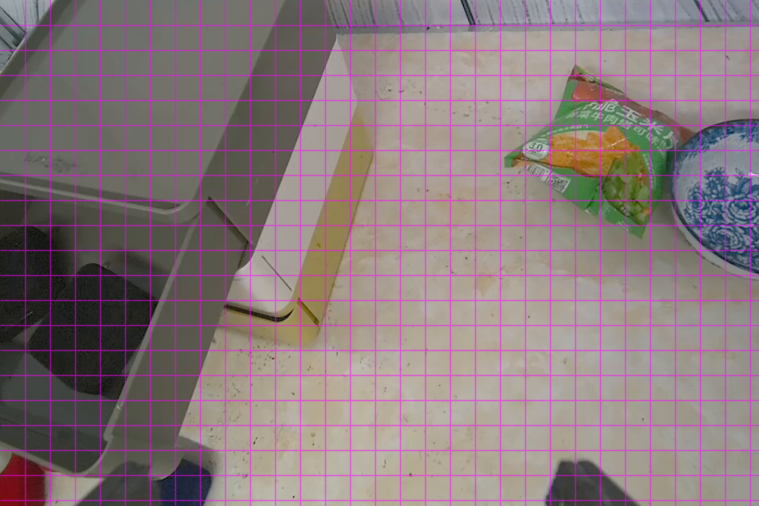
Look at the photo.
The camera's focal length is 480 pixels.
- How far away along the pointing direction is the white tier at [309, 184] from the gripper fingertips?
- Approx. 26.2 cm.
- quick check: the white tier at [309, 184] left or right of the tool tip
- Left.
